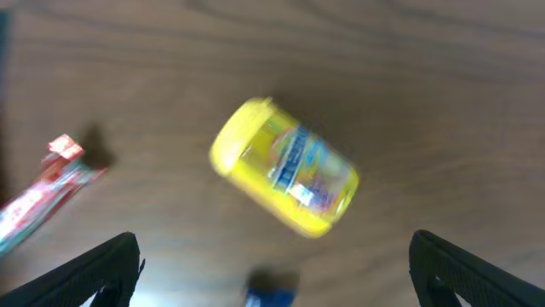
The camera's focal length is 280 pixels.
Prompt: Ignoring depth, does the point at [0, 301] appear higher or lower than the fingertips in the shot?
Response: Lower.

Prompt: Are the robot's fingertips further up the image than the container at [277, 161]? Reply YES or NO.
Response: NO.

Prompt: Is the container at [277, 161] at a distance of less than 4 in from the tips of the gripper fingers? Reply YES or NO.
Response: YES.

